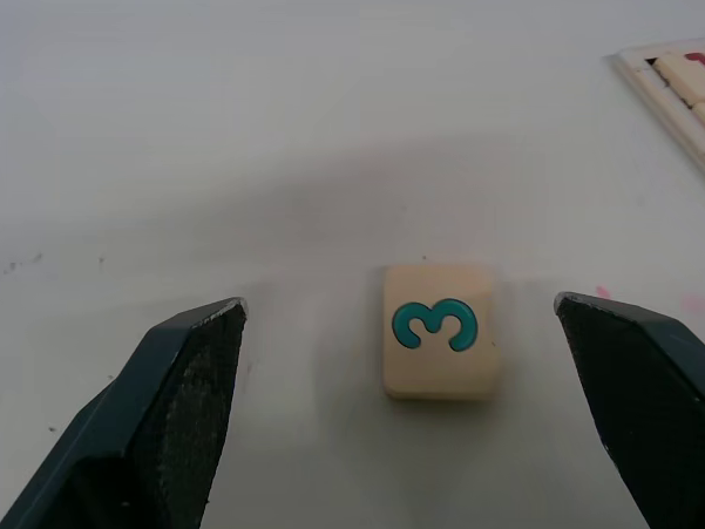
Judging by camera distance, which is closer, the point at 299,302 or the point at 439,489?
the point at 439,489

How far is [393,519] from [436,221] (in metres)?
0.08

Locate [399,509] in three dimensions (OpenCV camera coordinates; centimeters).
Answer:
(1.0, 5.1, 9.5)

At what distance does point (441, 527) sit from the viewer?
0.09 m

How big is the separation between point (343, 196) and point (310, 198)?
0.033 feet

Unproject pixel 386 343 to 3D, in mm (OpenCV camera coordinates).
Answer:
(8, 19, 113)

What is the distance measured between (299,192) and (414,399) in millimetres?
72

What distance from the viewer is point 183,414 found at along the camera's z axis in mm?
68

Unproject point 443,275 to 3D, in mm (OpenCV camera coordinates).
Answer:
(24, 3, 123)

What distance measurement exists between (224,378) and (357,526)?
0.134ft

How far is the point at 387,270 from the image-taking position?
0.13 metres

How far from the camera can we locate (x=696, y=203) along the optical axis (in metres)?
0.14

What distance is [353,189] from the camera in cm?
14.5

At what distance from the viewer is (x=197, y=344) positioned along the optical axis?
74 millimetres

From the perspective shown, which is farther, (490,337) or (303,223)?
(303,223)

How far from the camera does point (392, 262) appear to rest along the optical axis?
0.13 m

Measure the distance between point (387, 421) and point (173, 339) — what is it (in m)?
0.06

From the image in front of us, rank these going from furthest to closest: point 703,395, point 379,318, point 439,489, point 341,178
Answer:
point 341,178, point 379,318, point 439,489, point 703,395

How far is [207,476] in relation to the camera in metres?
0.08

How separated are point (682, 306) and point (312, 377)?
0.319 ft

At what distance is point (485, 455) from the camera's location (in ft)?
0.32

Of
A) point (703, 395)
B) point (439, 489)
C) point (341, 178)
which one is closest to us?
point (703, 395)

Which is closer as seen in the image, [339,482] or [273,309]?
[339,482]
